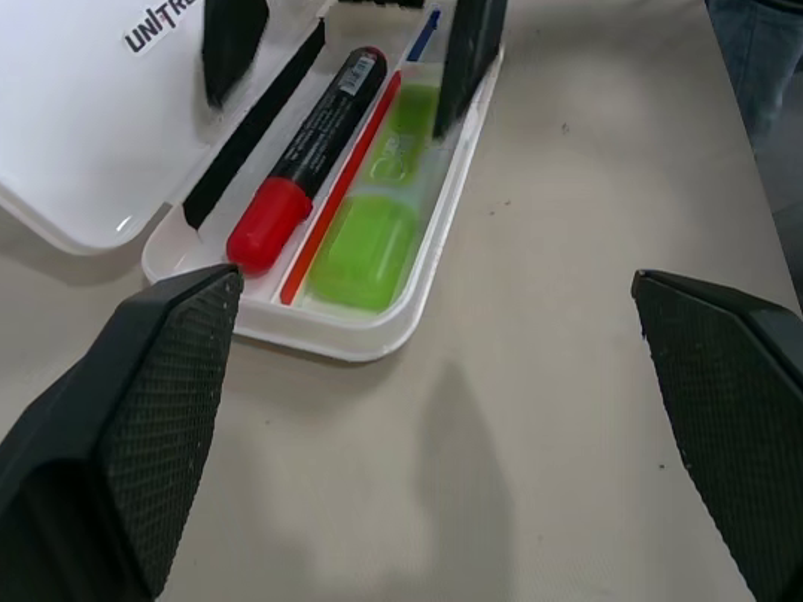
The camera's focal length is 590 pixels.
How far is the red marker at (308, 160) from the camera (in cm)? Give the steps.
Real size ≈ 1.8 cm
Endpoints: (288, 146), (328, 174)
Size in pixels = √((328 - 288)² + (174 - 146)²) = 49 px
Distance = focal length × real size / size in pixels = 590 × 1.8 / 49 = 21.7 cm
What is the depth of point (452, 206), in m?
0.195
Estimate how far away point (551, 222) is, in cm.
20.0
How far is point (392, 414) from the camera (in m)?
0.160
